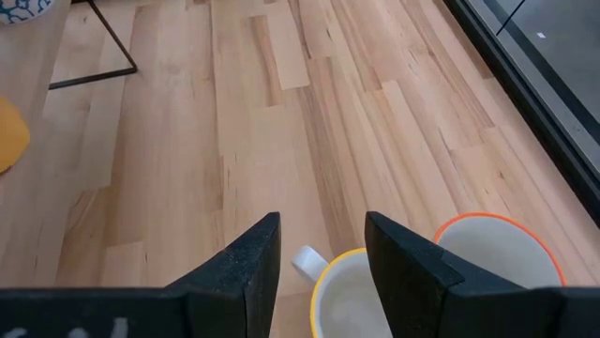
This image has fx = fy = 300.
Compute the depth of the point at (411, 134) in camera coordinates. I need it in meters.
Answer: 0.384 meters
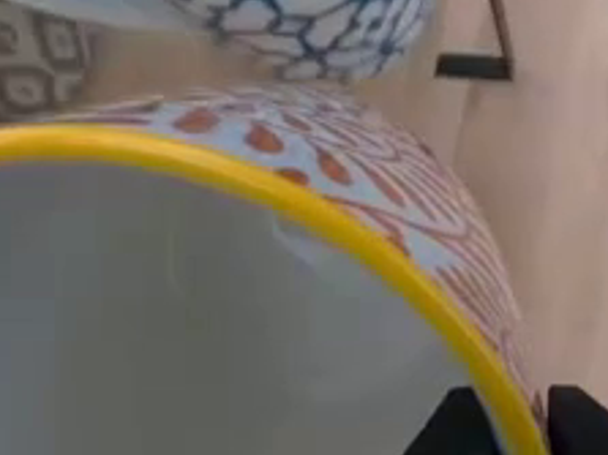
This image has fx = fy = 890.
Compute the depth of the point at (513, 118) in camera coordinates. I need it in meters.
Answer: 0.401 meters
